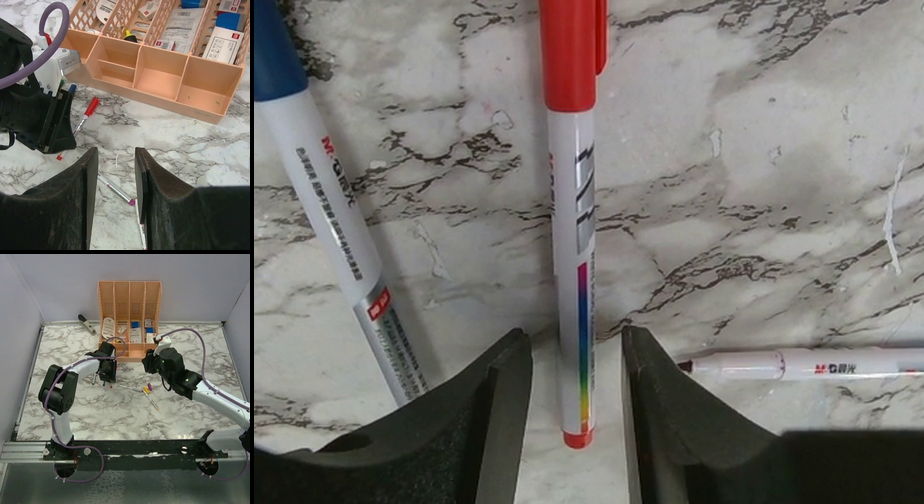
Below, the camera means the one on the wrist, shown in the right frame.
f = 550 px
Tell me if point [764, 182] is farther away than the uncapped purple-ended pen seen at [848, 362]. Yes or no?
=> no
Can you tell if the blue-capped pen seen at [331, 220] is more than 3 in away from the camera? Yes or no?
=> yes
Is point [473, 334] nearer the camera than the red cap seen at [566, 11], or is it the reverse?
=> red cap seen at [566, 11]
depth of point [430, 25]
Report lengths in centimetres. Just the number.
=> 11.1
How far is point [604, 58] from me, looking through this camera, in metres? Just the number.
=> 0.117
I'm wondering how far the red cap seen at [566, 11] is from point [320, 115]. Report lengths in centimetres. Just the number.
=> 5.5
